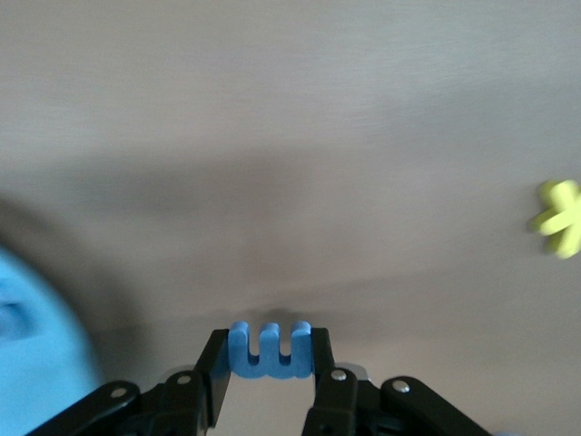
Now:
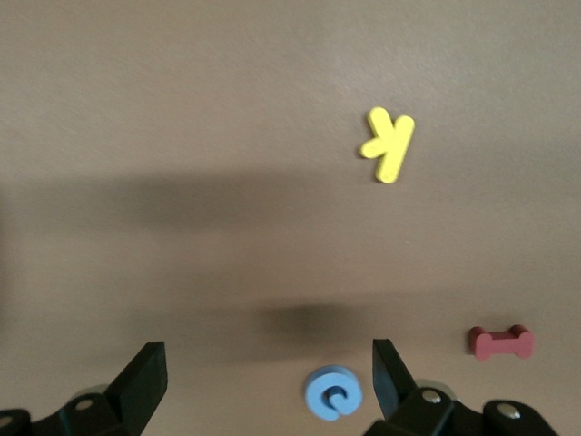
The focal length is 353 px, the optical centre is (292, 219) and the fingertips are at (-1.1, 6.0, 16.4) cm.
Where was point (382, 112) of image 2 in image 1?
[567, 185]
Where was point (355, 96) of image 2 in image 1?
[532, 169]
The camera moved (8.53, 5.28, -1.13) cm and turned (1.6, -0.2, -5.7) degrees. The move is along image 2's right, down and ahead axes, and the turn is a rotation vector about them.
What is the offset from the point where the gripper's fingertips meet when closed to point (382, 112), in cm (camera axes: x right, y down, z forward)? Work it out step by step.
Same point in image 1: (567, 185)
Lens distortion: small
With the camera's turn undone = (567, 185) rotated by (-1.6, 0.2, 5.7) degrees = (570, 222)
Shift in x = 570 - 382 = 188 px
Pixels from centre = 570 - 292 = 278 px
Depth = (focal length × move right - pixels from centre × move ahead) / shift = (353 × 8.53 - 278 × (-1.13)) / 188 = (3011.09 - (-314.14)) / 188 = 3325.23 / 188 = 17.7 cm
Right of the camera = (x - centre x) × depth / focal length = (382 - 292) × 17.7 / 353 = 4.5 cm
Down from the camera = (y - centre y) × depth / focal length = (112 - 219) × 17.7 / 353 = -5.4 cm
Offset = (right, down, depth) - fingertips = (4.5, -5.4, 17.7) - (-1.1, 6.0, 16.4) = (5.6, -11.4, 1.3) cm
Would closing now pinch that exact spot? no
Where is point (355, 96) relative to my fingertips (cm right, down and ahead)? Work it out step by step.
Same point in image 1: (532, 169)
Lens distortion: small
With the camera's turn undone = (532, 169) rotated by (-1.6, 0.2, 5.7) degrees = (536, 203)
Shift in x = 536 - 355 = 181 px
Pixels from centre = 536 - 292 = 244 px
Depth = (focal length × move right - pixels from centre × move ahead) / shift = (353 × 8.53 - 244 × (-1.13)) / 181 = (3011.09 - (-275.72)) / 181 = 3286.81 / 181 = 18.2 cm
Right of the camera = (x - centre x) × depth / focal length = (355 - 292) × 18.2 / 353 = 3.2 cm
Down from the camera = (y - centre y) × depth / focal length = (96 - 219) × 18.2 / 353 = -6.3 cm
Offset = (right, down, depth) - fingertips = (3.2, -6.3, 18.2) - (-1.1, 6.0, 16.4) = (4.3, -12.3, 1.8) cm
Would closing now pinch that exact spot? no
